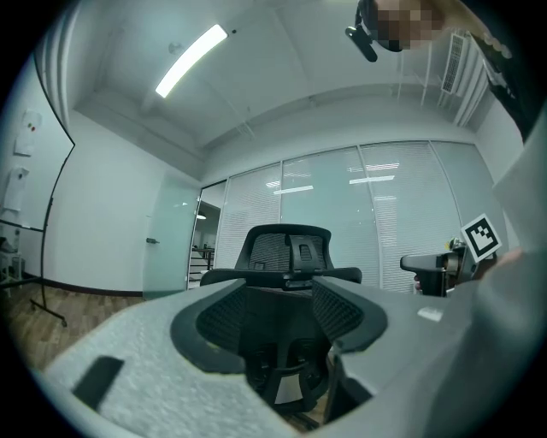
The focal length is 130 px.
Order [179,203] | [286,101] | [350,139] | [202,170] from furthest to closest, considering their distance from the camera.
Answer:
[202,170], [179,203], [286,101], [350,139]

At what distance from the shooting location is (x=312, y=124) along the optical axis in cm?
179.4

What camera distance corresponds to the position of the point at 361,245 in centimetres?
114.2

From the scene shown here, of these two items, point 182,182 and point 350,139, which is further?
point 182,182

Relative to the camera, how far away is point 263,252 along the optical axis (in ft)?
1.27

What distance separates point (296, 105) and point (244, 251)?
8.786 feet

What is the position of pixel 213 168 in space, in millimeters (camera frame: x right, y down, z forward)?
(-1418, -1123, 2654)

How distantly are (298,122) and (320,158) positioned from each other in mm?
945

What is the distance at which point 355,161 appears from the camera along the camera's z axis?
1371mm

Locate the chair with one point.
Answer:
(286,257)

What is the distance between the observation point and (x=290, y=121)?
2022 millimetres

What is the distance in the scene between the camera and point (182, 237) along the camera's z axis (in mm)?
2298

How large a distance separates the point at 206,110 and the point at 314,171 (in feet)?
7.62

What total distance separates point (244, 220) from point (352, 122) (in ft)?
7.19

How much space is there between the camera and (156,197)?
1865 millimetres

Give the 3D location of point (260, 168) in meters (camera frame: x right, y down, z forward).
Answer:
(-0.252, -0.805, 2.008)

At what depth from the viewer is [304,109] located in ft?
6.44

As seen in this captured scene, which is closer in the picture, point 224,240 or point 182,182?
point 224,240
